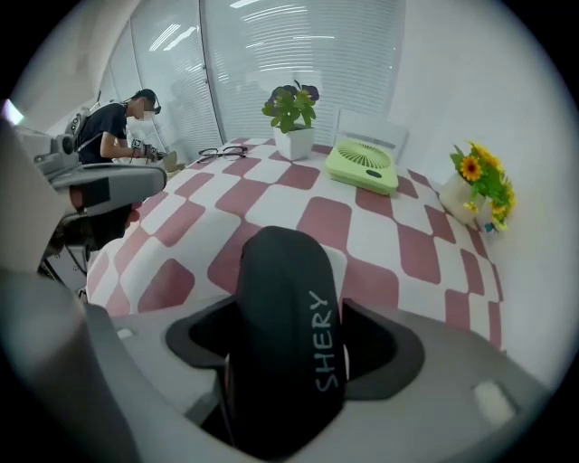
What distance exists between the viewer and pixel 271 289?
9.4 centimetres

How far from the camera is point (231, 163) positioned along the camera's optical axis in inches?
11.19

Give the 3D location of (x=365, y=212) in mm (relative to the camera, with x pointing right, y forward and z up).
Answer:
(107, 183, 28)

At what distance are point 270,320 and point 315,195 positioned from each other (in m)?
0.175

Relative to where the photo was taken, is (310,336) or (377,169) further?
(377,169)

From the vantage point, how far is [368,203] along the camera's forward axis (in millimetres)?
196

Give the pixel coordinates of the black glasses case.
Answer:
(280,271)

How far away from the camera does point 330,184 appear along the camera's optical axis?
22.4cm

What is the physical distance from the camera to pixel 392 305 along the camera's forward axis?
0.354ft

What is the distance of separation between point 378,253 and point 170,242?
268 millimetres

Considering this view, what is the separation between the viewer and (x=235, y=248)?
0.149 metres

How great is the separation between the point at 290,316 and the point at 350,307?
4.9 cm

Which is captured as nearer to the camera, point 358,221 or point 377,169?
point 358,221

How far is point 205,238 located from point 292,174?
7.09 inches

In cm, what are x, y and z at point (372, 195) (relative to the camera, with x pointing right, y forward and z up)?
(13.7, 20.8, 6.1)

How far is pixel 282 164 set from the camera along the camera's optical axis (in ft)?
0.888

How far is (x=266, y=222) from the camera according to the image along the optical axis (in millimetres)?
172

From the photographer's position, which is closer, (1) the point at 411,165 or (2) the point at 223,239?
(2) the point at 223,239
